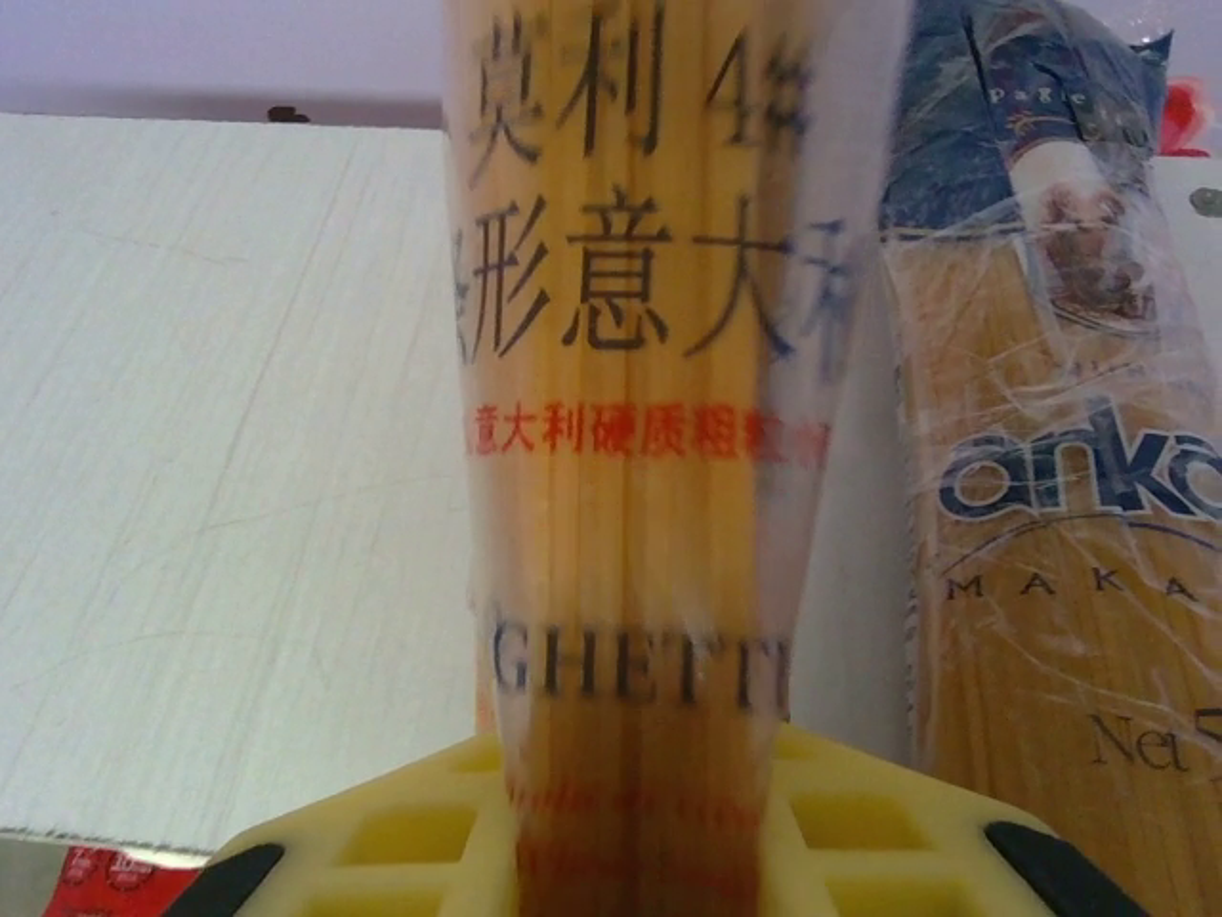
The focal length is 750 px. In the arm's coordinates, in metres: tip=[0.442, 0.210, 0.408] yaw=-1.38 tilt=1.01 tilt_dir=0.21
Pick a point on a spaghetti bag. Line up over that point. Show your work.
Spaghetti bag: at (640, 383)
Going straight down, the gripper lands at: (630, 751)
Gap right in the image ≈ 0.003 m
Gap up in the image ≈ 0.016 m
Image right, in the arm's axes = (cos(yaw), sin(yaw)) = (cos(-1.38), sin(-1.38)) = (0.190, -0.982)
Image up, in the arm's axes = (-sin(yaw), cos(yaw)) = (0.982, 0.190)
Move = gap right · image right + gap up · image up = 0.003 · (0.190, -0.982) + 0.016 · (0.982, 0.190) = (0.016, 0.000) m
New position = tip + move = (0.442, 0.210) + (0.016, 0.000) = (0.458, 0.210) m
Distance to move = √(0.016² + 0.000²) = 0.016 m
Lined up already (within 0.02 m)? 0.016 < 0.02, so yes
